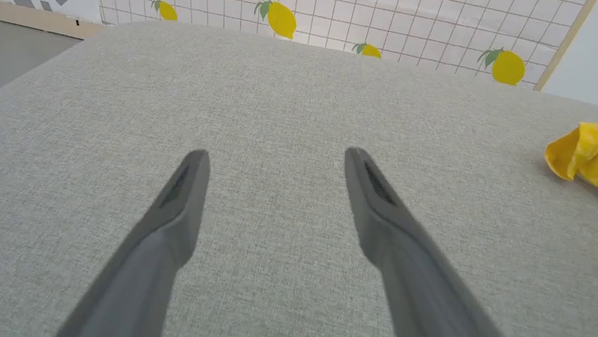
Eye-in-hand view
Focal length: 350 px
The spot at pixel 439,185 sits 25.0 centimeters from the camera.
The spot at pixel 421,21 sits 83.7 centimeters from the camera.
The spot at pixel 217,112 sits 27.4 centimeters from the camera.
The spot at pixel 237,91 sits 30.1 centimeters from the camera.
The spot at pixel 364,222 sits 8.8 centimeters from the camera.
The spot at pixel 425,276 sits 6.9 centimeters from the camera.
